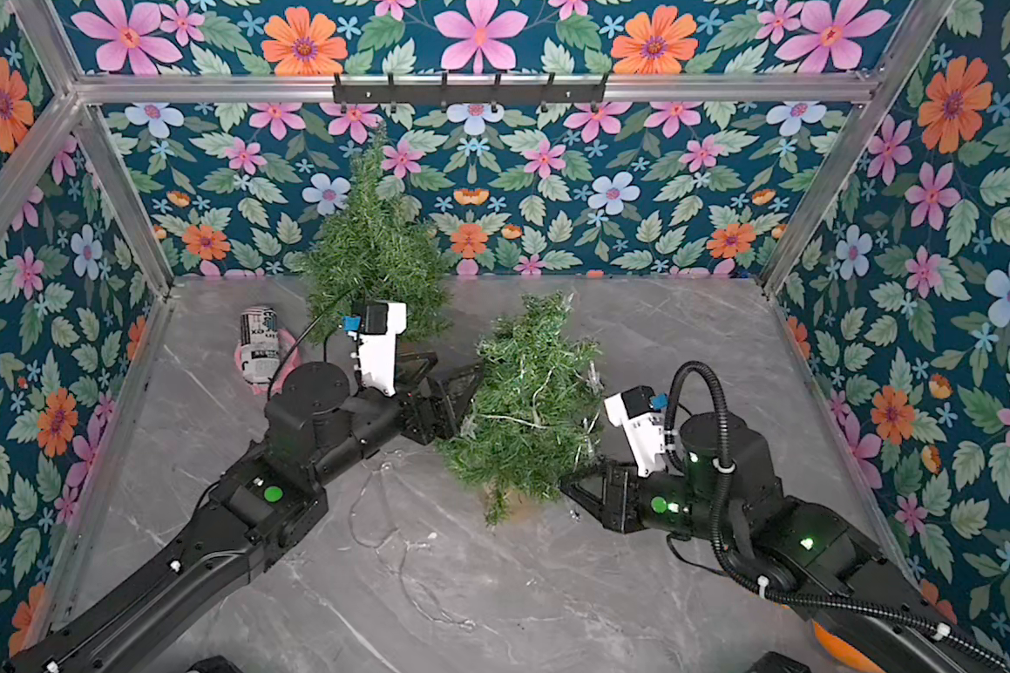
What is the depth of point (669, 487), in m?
0.624
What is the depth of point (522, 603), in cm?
85.9
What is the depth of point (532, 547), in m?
0.906
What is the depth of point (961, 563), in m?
0.836
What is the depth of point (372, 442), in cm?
61.3
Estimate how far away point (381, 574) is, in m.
0.881
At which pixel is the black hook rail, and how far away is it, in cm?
(497, 92), 93.3 cm
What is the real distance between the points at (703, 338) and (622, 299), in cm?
16.0
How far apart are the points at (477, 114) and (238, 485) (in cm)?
70.3
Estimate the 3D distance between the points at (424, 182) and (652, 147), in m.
0.382
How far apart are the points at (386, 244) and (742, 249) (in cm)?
76.3
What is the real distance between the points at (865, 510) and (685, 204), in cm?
57.2
